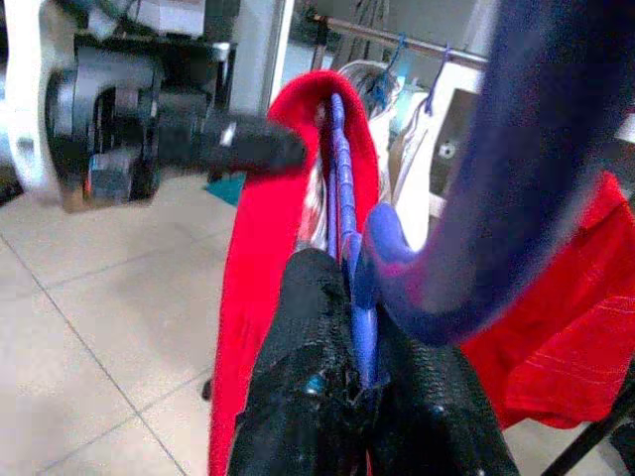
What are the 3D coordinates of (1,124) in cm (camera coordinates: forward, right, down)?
(13.2, -10.4, -3.6)

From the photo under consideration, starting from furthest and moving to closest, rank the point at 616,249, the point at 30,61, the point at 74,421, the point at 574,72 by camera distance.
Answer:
the point at 74,421, the point at 616,249, the point at 30,61, the point at 574,72

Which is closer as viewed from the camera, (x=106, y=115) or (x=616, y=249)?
(x=106, y=115)

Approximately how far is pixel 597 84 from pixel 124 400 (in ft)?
3.513

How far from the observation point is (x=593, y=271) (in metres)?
0.497

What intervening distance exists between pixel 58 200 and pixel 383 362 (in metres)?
0.140

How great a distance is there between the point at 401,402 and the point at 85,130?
13.8 cm

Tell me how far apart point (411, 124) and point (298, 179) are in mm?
480

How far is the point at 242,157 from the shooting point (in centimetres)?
17.1

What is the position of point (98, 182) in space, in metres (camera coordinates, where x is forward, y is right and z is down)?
(0.143, -0.078, -0.019)

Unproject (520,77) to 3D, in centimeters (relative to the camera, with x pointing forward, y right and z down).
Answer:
(6.2, 3.1, -2.4)

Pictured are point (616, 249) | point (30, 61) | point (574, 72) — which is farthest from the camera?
point (616, 249)

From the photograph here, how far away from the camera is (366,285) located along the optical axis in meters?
0.073

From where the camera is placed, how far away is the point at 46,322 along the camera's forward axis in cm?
103.7

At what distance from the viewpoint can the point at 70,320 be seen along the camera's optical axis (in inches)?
41.65

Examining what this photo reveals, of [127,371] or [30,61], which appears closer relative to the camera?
[30,61]

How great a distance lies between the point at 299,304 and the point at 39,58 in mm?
127

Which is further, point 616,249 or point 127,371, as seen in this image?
point 127,371

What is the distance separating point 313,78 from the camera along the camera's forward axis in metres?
0.176

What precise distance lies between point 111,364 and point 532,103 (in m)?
1.113

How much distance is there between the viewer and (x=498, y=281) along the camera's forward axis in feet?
0.222

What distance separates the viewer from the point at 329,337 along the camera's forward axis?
2.44 inches

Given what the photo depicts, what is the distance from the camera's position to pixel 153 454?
0.848m
